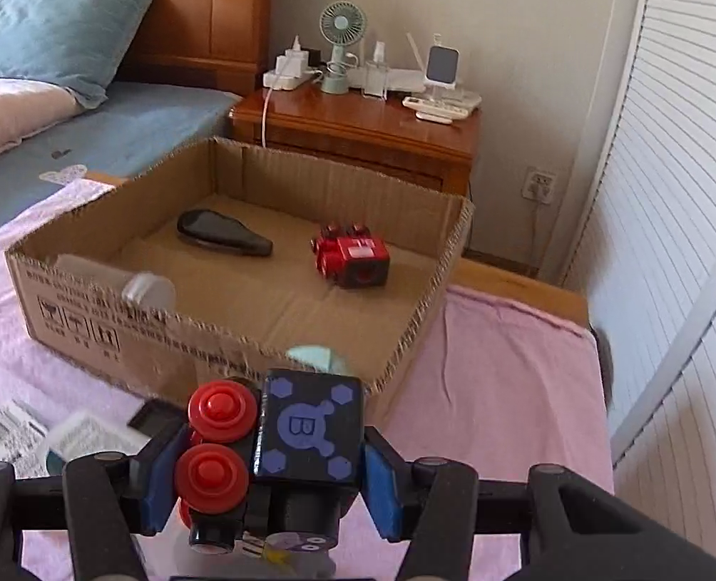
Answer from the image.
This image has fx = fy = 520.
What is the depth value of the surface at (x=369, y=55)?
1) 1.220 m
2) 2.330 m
1)
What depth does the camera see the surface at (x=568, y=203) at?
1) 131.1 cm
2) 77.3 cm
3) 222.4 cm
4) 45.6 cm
1)
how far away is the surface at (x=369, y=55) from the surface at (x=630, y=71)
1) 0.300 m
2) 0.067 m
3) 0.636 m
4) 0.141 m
3)
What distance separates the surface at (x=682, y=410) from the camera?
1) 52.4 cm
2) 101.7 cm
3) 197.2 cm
1)
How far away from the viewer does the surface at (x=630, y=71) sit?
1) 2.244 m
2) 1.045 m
2)
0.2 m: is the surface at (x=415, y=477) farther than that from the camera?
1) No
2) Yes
1)
